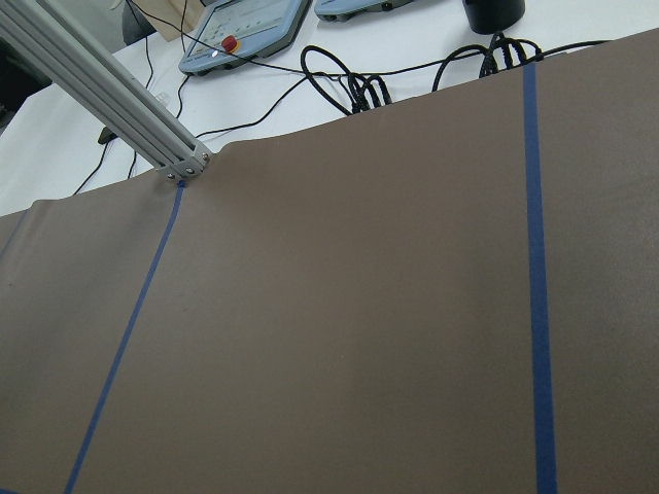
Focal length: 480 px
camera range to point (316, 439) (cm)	33.0
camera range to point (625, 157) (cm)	32.5
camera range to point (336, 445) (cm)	32.1
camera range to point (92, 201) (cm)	69.5
